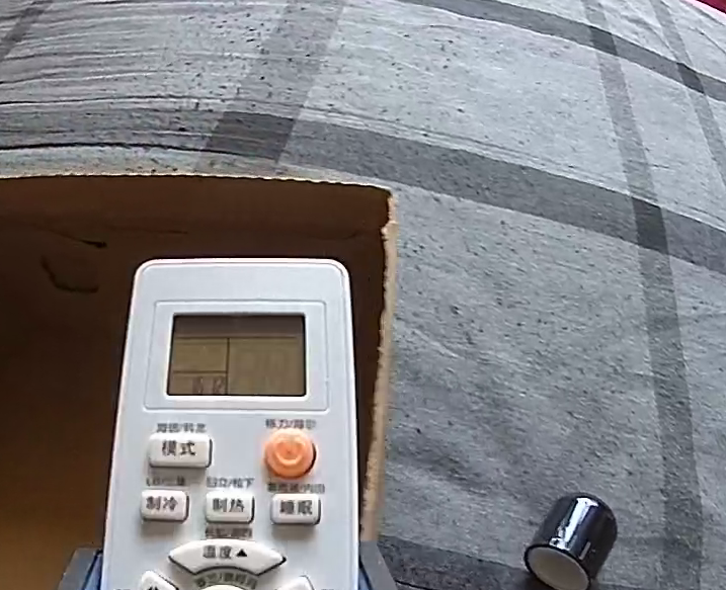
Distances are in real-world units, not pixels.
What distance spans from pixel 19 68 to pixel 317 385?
21.91 inches

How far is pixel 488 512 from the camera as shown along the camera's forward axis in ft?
0.957

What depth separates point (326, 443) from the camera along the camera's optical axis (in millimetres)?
108

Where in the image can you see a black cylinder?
[571, 541]

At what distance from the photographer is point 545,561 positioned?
26.4 cm

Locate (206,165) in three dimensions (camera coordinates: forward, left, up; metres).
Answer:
(0.424, 0.106, 0.093)

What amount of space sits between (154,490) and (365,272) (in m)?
0.188

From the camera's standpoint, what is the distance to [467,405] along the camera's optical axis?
0.329 m

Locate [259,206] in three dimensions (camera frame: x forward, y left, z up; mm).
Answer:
(258, 42, 37)

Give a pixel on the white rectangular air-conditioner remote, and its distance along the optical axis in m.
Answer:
(229,560), 0.094 m

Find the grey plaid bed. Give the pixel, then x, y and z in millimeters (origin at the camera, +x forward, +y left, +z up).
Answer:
(594,185), at (464, -184, 90)

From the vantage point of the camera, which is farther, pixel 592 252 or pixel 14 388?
pixel 592 252

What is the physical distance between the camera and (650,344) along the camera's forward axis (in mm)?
375

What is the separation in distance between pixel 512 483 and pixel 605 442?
0.213 feet

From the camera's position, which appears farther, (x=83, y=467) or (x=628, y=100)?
(x=628, y=100)

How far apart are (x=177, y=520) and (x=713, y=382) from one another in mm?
375

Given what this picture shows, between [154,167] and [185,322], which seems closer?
[185,322]

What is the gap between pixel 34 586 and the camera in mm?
234

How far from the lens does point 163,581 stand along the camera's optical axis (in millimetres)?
90

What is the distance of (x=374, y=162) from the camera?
443mm
